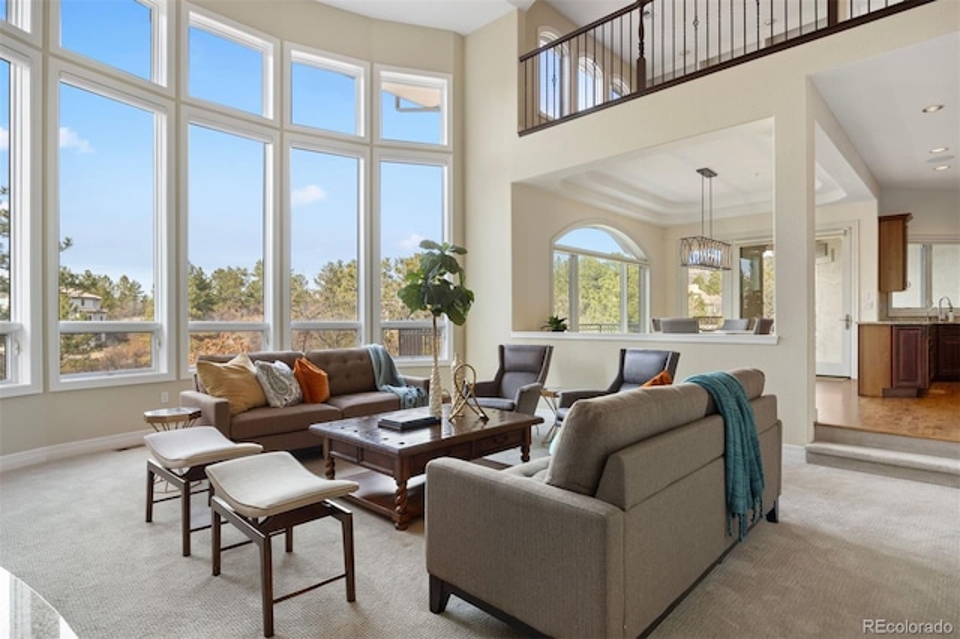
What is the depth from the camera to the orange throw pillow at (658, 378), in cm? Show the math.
Opposite edges: (643, 386), (669, 371)
Physical size parallel to the image plane ≈ 18.5 cm
Size in pixels = √((669 − 643)² + (386 − 371)²) = 30 px
Focal length ≈ 530 px
Depth = focal length × physical size / size in pixels = 530 × 18.5 / 30 = 326.8 cm
